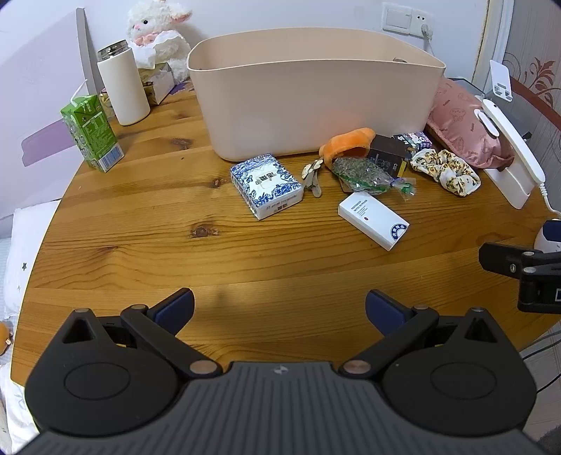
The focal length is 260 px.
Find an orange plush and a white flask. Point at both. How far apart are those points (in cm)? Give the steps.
Orange plush: pixel (346, 145), depth ≈ 23.8 cm
White flask: pixel (122, 85), depth ≈ 32.7 cm
Difference across the image ≈ 36.3 cm
Depth difference = 32.7 − 23.8 = 8.9 cm
Straight-line distance = √(difference across the image² + depth difference²) = √(36.3² + 8.9²) = 37.4 cm
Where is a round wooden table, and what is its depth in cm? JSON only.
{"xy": [140, 252], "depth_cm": 22.4}
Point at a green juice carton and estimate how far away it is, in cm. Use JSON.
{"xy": [93, 133], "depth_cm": 26.0}
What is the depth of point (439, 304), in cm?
18.2
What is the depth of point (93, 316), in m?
0.07
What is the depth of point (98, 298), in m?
0.19
